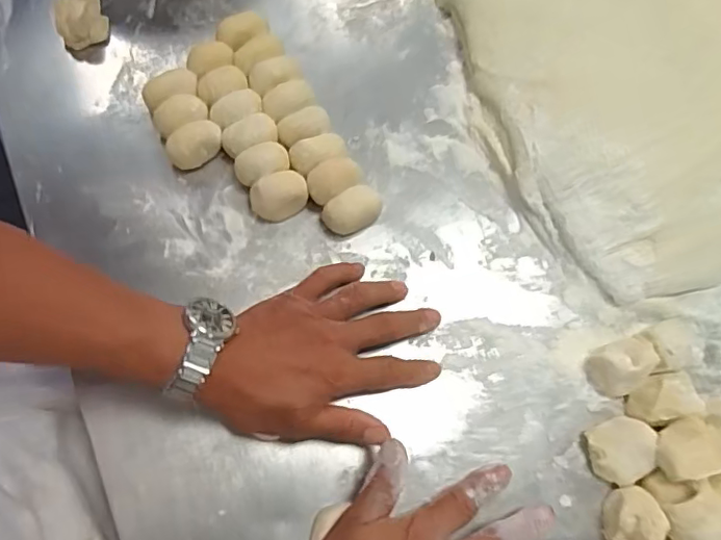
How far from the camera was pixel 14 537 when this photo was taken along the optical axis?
1.145 feet

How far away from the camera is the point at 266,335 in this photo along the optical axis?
0.42m

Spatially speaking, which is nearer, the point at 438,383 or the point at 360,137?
the point at 438,383

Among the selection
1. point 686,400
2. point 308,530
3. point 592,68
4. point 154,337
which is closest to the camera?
point 154,337

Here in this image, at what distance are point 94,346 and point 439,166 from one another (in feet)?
1.09

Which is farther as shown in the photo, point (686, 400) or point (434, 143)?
point (434, 143)

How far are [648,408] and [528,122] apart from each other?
244 mm

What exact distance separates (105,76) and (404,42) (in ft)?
0.98

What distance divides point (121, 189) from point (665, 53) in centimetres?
49.1

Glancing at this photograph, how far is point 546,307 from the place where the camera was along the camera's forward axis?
0.51 meters

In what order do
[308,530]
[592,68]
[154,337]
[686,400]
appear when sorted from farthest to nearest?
[592,68], [686,400], [308,530], [154,337]

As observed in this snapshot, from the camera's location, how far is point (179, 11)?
0.56 meters

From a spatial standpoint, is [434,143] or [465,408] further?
[434,143]

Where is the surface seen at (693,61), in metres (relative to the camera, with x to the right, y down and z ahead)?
(0.284, -0.183, 0.543)

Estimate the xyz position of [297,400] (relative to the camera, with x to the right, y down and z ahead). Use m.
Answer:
(-0.046, 0.088, 0.404)

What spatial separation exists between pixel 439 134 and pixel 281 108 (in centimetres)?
14.8

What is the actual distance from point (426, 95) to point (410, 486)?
343 mm

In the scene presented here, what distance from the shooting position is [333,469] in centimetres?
44.8

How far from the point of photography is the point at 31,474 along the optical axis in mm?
418

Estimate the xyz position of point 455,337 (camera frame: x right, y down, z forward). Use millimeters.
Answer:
(72, 53, 491)

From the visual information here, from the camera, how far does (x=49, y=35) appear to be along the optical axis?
53.7cm

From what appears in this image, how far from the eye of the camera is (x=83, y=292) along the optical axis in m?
0.35

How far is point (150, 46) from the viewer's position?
0.55 metres
